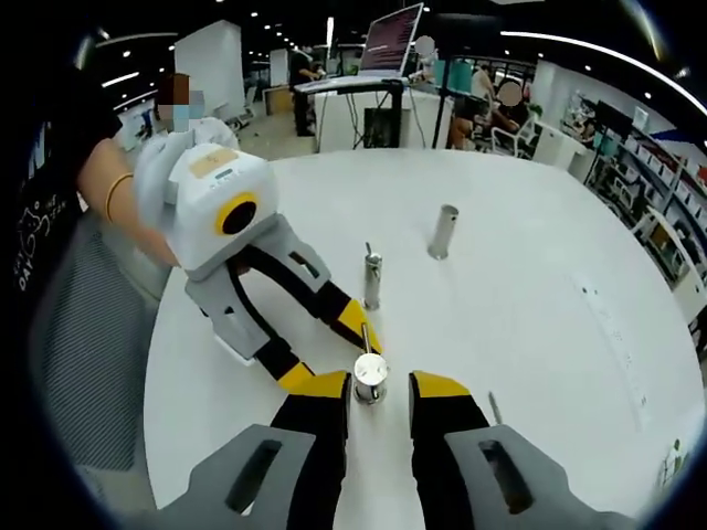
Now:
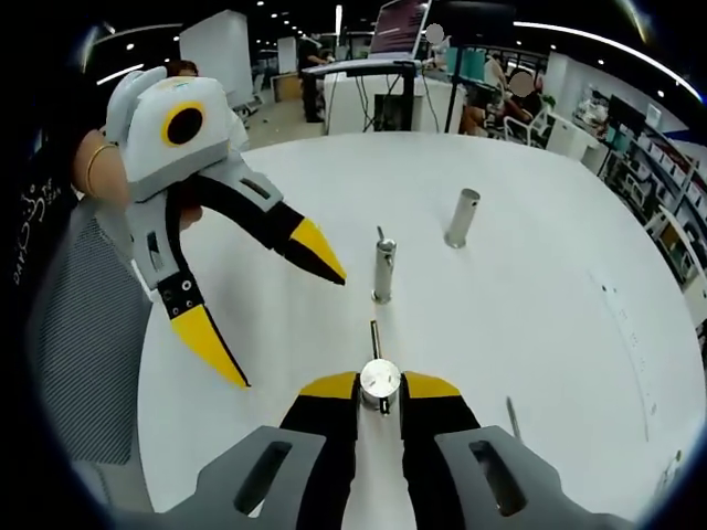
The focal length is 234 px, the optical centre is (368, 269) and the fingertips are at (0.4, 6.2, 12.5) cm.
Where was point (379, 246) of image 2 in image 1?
[367, 260]
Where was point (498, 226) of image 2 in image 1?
[479, 237]
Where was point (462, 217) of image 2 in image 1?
[443, 231]
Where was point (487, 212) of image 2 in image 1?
[469, 223]
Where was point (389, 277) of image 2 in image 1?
[377, 287]
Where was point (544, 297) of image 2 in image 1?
[522, 300]
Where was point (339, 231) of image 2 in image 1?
[331, 245]
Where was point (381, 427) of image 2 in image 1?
[375, 420]
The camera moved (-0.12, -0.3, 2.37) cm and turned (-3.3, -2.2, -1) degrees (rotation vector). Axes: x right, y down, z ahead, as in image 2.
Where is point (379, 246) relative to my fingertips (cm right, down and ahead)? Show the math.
Match in image 1: (367, 260)
Lens distortion: small
With the camera's turn undone = (367, 260) rotated by (3.3, 2.2, 1) degrees = (376, 247)
Disparity in x = 376 - 379 = -3 px, too small to triangulate
Estimated depth ≈ 15.3 cm
Right of the camera = (x - centre x) × depth / focal length = (379 - 368) × 15.3 / 234 = 0.7 cm
Down from the camera = (y - centre y) × depth / focal length = (246 - 269) × 15.3 / 234 = -1.5 cm
Offset = (right, down, depth) - fingertips = (0.7, -1.5, 15.3) - (0.4, 6.2, 12.5) = (0.3, -7.7, 2.8) cm
Between the fingers? no
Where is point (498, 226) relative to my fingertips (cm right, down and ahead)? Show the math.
Match in image 1: (479, 237)
Lens distortion: too large to triangulate
Estimated depth ≈ 26.5 cm
Right of the camera ≈ 16.8 cm
Down from the camera ≈ -5.4 cm
Offset = (right, down, depth) - fingertips = (16.8, -5.4, 26.5) - (0.4, 6.2, 12.5) = (16.4, -11.6, 14.0) cm
Between the fingers? no
